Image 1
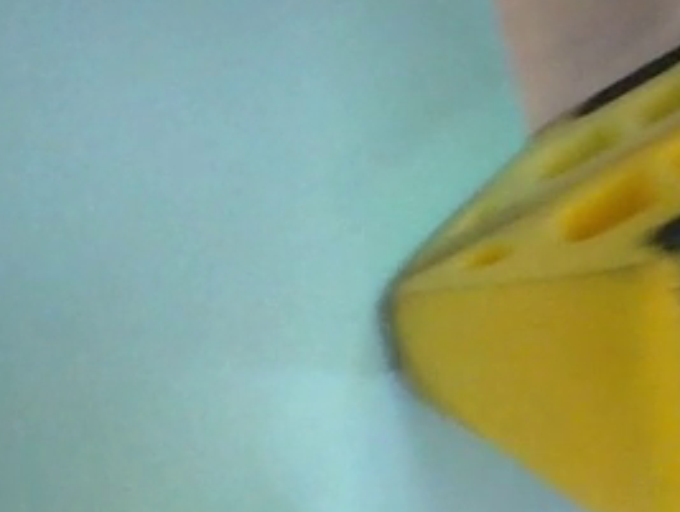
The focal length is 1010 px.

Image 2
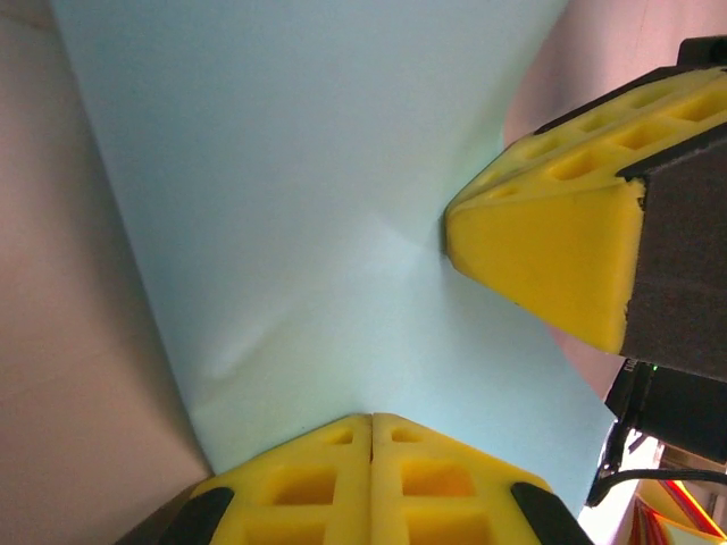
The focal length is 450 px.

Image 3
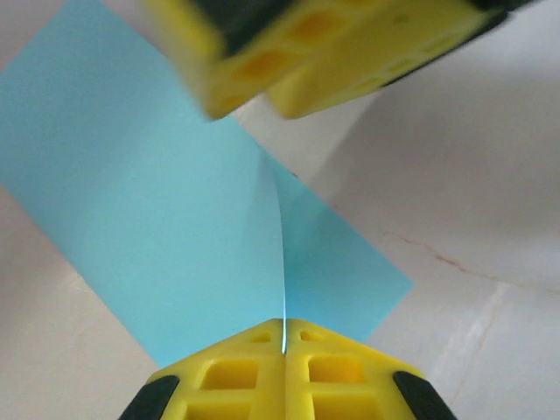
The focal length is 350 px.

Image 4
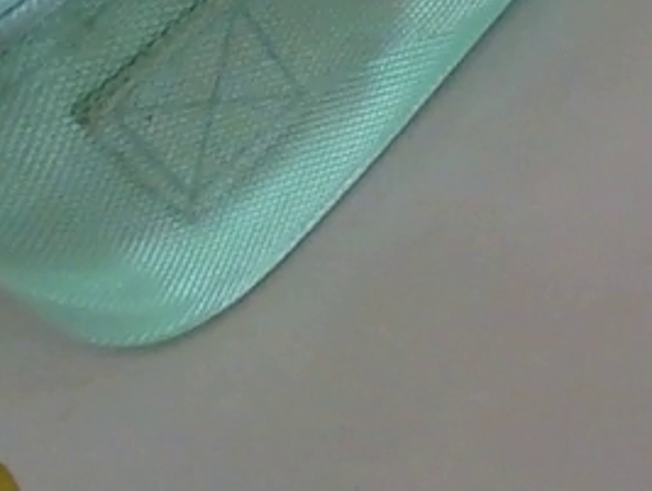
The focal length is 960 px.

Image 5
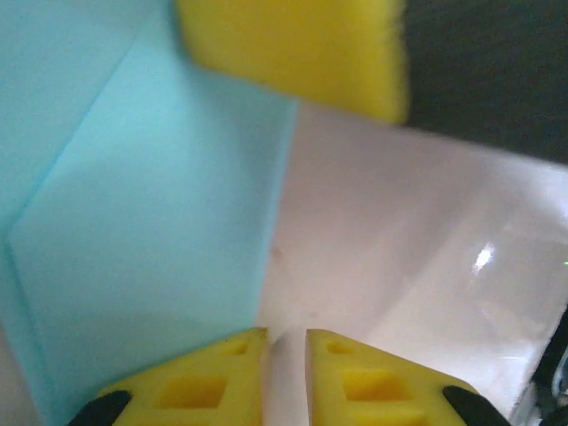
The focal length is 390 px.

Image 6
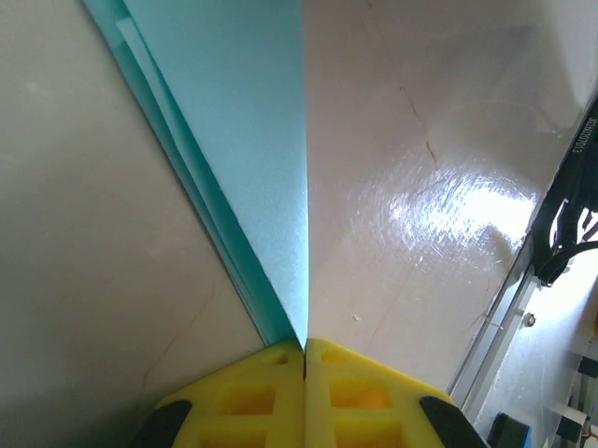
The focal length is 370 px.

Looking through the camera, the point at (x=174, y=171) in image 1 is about 0.09 m away.
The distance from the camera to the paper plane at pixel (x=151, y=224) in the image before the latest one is 0.07 m.
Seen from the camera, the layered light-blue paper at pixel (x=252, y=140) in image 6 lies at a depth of 0.07 m.
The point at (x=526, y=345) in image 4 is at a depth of 0.17 m.
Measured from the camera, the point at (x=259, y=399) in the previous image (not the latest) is 0.07 m away.
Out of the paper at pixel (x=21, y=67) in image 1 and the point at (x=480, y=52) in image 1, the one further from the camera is the point at (x=480, y=52) in image 1.
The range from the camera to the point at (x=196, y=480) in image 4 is 0.19 m.
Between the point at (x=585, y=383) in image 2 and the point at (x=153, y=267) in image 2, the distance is 0.24 m.
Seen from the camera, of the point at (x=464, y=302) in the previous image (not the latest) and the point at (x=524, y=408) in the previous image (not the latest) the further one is the point at (x=524, y=408) in the previous image (not the latest).
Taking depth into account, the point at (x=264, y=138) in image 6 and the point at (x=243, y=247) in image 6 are 0.02 m apart.
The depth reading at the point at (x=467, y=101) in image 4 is 0.21 m.
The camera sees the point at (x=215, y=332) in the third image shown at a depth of 0.15 m.
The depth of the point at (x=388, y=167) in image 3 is 0.16 m.
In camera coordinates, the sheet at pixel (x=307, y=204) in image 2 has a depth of 0.07 m.
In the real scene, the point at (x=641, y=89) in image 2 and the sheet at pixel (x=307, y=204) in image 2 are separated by 0.09 m, point to point.
